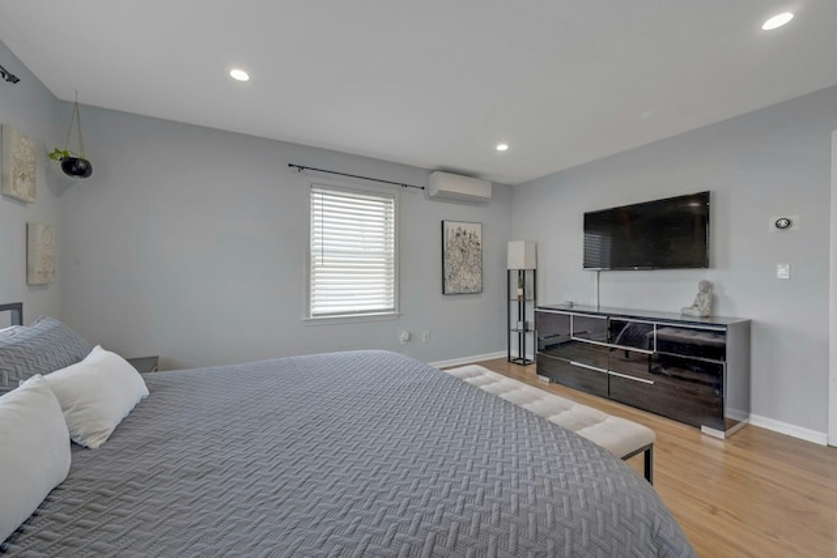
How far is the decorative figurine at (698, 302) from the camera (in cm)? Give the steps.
Endpoints: (703, 280), (703, 317)
Physical span ≈ 31.8 cm
Span in pixels = 317 − 280 = 37 px
Focal length ≈ 350 px
Depth = focal length × physical span ÷ span in pixels = 350 × 31.8 ÷ 37 = 300.8 cm
